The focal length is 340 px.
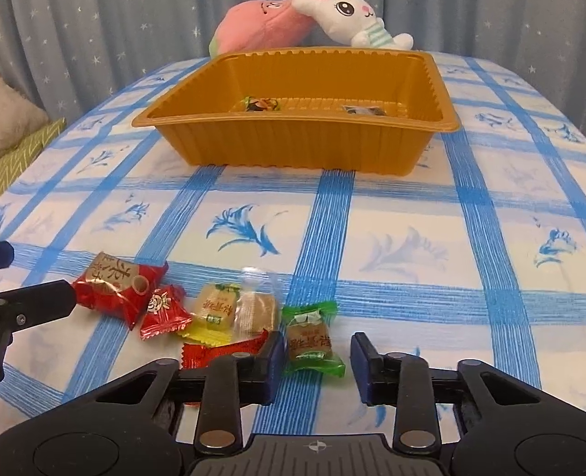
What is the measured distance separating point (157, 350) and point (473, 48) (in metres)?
0.86

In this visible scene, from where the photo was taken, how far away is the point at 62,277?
8.97 inches

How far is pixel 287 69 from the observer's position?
0.39 metres

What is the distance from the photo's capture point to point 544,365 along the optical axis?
0.452 feet

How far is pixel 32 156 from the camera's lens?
706 millimetres

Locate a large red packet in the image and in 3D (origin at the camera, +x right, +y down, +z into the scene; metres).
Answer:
[119,281], at (-0.103, 0.024, 0.183)

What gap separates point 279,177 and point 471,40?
691 mm

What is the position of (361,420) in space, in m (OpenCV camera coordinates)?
(0.030, 0.083, 0.138)

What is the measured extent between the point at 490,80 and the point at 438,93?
1.136ft

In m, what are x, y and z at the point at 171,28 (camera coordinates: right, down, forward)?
(-0.321, -0.545, 0.726)

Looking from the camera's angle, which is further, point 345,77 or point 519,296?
point 345,77

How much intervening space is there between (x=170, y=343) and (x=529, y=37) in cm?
91.2

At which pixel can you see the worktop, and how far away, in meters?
(478,235), 0.216 meters

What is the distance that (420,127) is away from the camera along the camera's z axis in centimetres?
21.4

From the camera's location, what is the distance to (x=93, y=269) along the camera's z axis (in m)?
0.19

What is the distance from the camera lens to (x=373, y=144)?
9.88 inches

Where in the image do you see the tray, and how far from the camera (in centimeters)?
[300, 143], 26.7 centimeters

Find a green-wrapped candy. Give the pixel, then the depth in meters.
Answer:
(311, 340), 0.153 meters

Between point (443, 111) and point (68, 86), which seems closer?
point (443, 111)

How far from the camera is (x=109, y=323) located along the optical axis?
19.3 cm

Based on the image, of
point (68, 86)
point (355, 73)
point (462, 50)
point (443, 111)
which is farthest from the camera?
point (68, 86)
